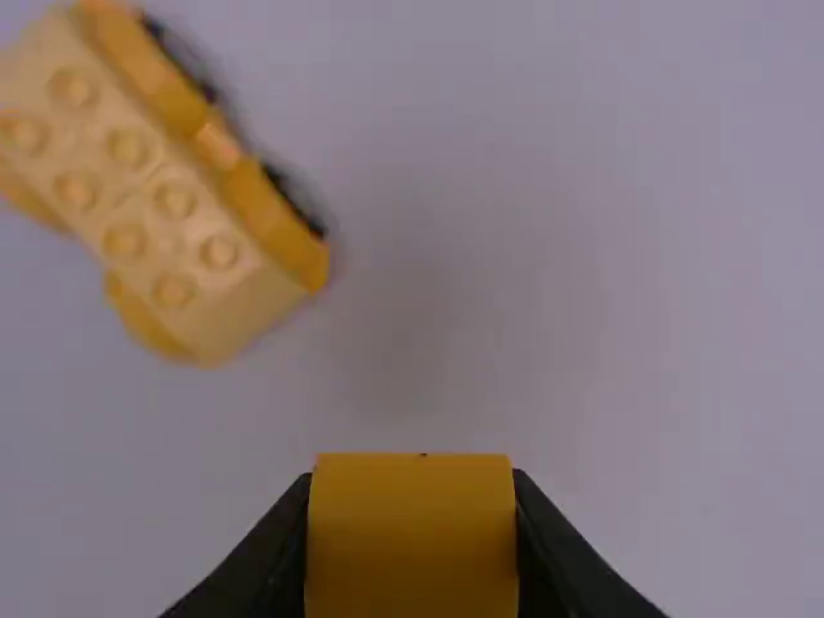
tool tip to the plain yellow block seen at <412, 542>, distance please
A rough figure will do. approx. 2 cm
